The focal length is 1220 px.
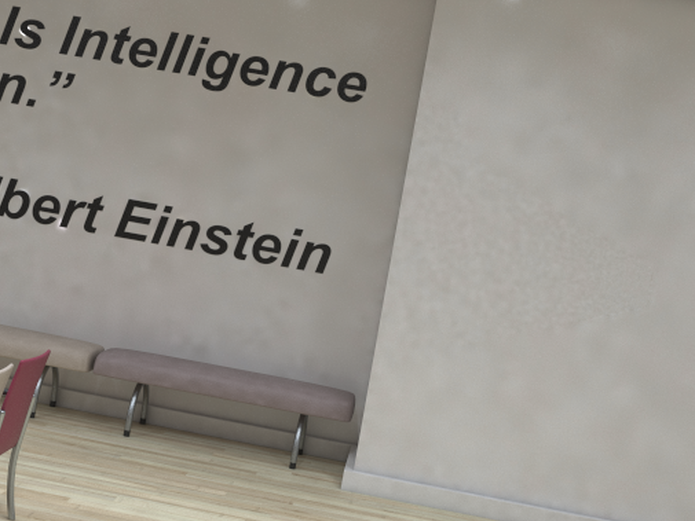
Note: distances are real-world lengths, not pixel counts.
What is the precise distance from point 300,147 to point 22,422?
3511mm

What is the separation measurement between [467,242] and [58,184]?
312cm

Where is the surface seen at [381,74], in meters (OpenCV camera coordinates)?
(0.25, -1.34, 8.78)

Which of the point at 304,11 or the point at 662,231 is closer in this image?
the point at 662,231

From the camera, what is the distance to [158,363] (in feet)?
27.7

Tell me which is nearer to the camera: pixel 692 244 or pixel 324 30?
pixel 692 244

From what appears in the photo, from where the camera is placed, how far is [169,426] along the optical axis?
893cm

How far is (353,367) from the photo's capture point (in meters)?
8.88

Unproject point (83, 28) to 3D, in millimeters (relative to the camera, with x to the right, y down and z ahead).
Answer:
(-1947, -1714, 8896)

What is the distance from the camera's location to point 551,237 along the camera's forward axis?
312 inches

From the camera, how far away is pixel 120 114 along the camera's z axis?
8.91 metres

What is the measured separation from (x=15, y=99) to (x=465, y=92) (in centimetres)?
339

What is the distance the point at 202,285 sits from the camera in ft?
29.3

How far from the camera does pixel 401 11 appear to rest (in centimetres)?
875

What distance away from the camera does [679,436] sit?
7.92 meters

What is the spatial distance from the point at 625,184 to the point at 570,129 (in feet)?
1.63

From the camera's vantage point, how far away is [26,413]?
6039mm

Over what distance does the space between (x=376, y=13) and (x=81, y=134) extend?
2333mm

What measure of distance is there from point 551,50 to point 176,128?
278 centimetres

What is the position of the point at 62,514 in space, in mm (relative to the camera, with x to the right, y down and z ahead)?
(-1492, 1332, 6357)

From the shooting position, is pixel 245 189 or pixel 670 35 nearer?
pixel 670 35
